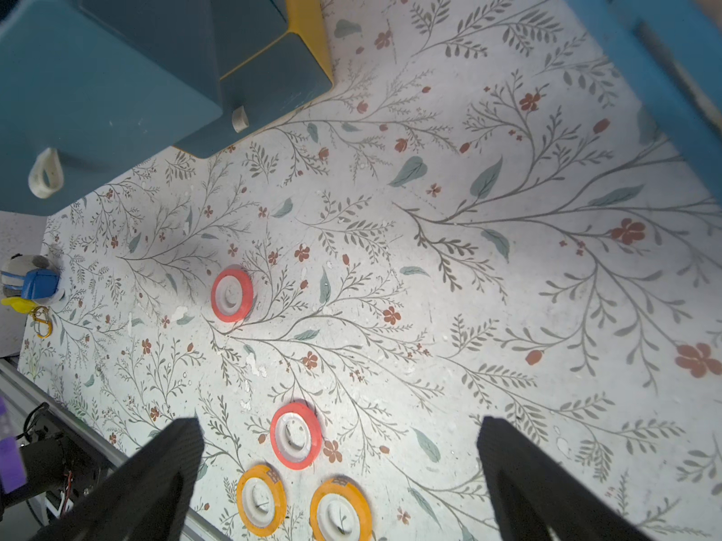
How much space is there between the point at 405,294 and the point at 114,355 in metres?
0.419

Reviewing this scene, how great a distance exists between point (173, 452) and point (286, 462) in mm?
234

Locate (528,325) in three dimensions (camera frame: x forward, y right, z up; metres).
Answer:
(0.223, 0.117, -0.036)

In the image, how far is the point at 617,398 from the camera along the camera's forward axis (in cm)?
20.2

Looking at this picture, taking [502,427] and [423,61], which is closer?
[502,427]

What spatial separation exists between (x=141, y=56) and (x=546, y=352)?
0.268 metres

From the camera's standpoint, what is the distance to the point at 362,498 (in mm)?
256

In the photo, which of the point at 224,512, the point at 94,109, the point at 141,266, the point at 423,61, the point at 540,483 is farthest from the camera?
the point at 141,266

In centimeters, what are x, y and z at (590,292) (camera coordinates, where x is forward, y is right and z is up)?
(21.1, 15.0, -1.3)

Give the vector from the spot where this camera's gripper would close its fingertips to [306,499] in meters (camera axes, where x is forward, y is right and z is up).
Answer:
(0.181, -0.044, -0.146)

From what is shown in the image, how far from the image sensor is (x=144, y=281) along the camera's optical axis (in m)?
0.391

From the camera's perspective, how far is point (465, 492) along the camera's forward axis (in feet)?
0.753

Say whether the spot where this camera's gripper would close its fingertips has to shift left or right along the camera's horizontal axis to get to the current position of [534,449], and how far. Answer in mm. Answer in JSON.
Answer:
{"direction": "right", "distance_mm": 51}

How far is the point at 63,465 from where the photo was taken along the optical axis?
1.313 feet

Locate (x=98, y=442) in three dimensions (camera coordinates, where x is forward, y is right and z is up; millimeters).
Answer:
(395, -364, -222)

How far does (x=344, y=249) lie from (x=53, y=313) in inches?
21.54

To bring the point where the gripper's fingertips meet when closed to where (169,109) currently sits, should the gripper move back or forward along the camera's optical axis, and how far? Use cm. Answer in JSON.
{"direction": "forward", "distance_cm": 3.7}

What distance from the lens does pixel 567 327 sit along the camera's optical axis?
0.703 feet

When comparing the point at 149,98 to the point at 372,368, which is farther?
the point at 372,368

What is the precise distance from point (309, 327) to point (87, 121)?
21.1 centimetres

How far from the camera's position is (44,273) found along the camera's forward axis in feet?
1.496

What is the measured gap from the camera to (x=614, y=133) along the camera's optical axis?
0.212m

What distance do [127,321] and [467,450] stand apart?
43.8cm

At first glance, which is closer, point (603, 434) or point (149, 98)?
point (149, 98)

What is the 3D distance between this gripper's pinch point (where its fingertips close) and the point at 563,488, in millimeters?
57

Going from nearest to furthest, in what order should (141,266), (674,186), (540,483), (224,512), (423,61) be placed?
(540,483)
(674,186)
(423,61)
(224,512)
(141,266)

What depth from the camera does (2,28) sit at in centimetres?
8.6
